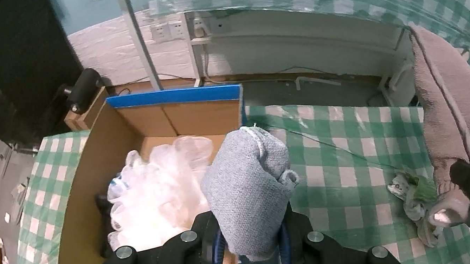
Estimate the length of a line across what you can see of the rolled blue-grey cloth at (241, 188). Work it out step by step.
True span ~ 4.0 cm
Edge pixels: (204, 175), (286, 205)
Apparent span = sqrt((286 - 204)**2 + (205 - 175)**2) = 87 px
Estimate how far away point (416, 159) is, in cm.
33.4
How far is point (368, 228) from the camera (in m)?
0.275
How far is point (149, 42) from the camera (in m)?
0.797
